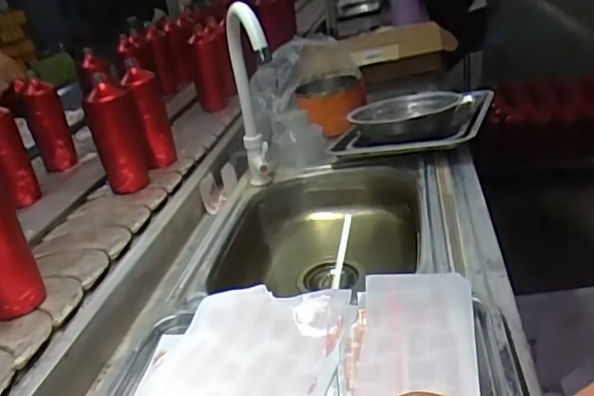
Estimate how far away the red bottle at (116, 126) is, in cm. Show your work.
Edges: (96, 72), (134, 192)
Actual size ≈ 22.9 cm
Size in the image = sqrt((134 - 96)^2 + (192 - 72)^2) = 126 px
Focal length ≈ 550 px
Distance from the camera = focal length * actual size / size in the image = 550 * 22.9 / 126 = 100.0 cm
